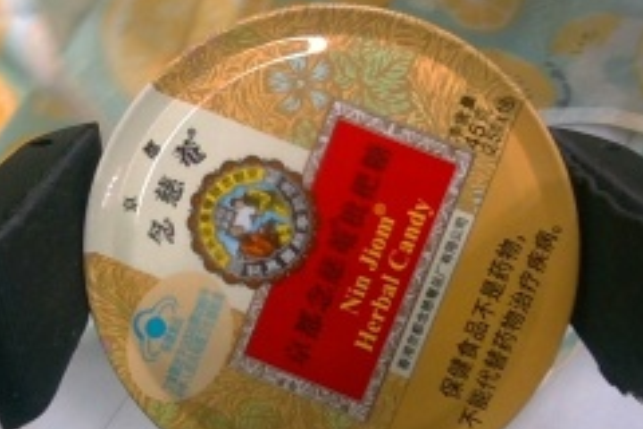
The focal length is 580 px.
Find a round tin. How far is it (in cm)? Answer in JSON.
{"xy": [330, 223], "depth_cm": 7.6}
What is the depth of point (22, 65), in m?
0.238
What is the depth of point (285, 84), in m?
0.076
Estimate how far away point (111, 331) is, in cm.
7.7
